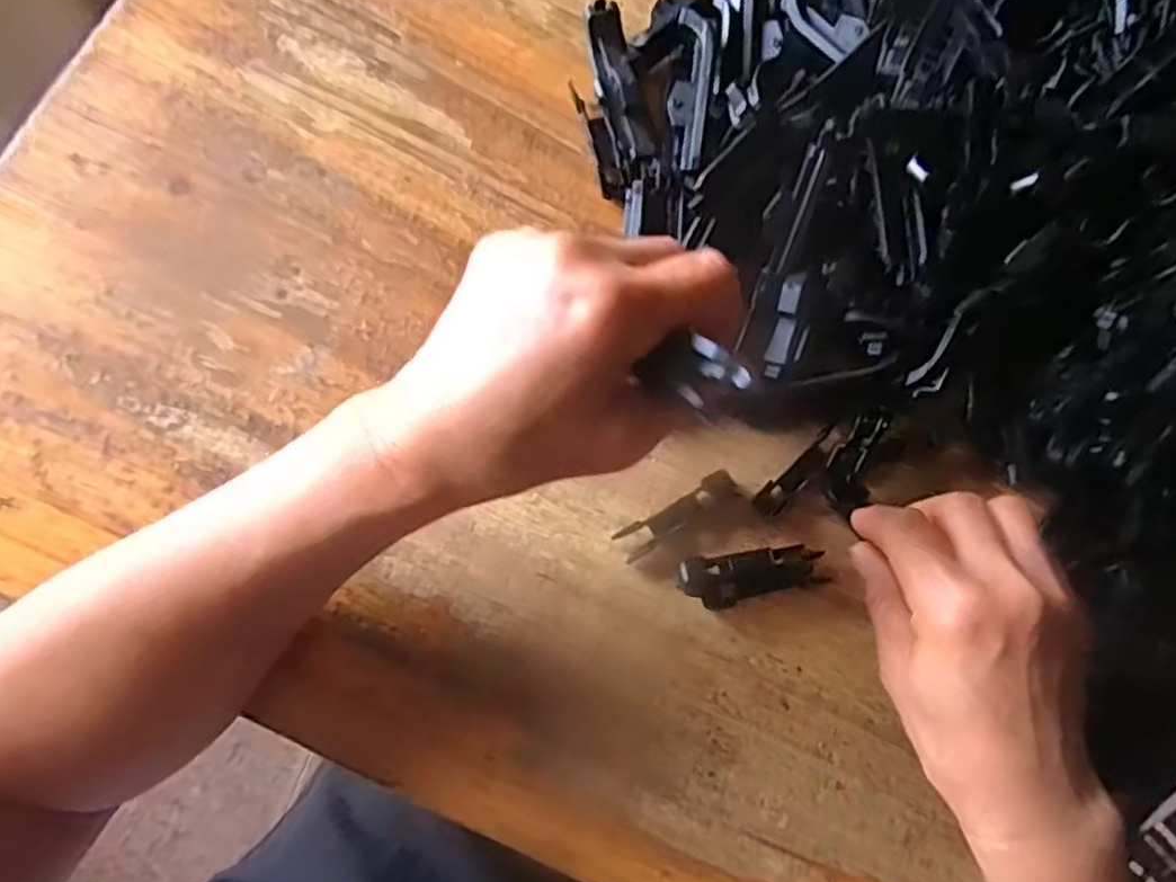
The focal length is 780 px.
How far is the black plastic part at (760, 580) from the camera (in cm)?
32.2
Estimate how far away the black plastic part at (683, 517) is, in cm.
32.5
